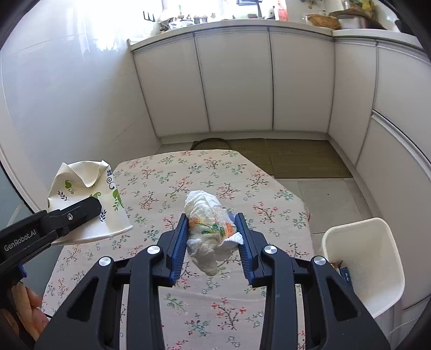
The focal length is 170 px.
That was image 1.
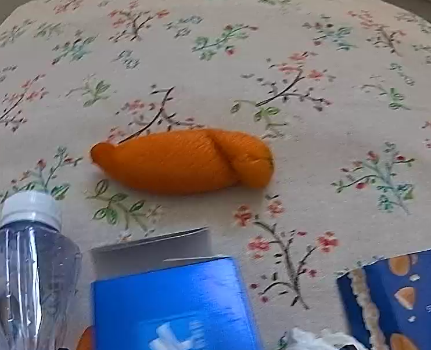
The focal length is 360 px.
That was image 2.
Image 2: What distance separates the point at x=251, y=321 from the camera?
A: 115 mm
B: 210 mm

A

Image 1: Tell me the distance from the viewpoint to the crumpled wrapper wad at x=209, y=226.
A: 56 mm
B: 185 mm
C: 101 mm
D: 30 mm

C

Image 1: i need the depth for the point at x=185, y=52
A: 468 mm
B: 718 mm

B

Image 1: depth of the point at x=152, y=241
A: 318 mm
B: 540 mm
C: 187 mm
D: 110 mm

A

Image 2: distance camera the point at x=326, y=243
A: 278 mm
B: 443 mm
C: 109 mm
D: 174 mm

D

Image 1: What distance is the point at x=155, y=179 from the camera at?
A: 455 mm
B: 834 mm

A

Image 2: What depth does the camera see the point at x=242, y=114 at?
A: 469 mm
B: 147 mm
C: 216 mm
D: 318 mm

C

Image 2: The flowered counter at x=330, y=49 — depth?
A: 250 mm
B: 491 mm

A

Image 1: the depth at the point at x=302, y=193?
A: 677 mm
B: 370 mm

A

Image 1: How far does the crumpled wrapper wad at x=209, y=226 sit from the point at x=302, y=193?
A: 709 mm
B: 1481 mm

A

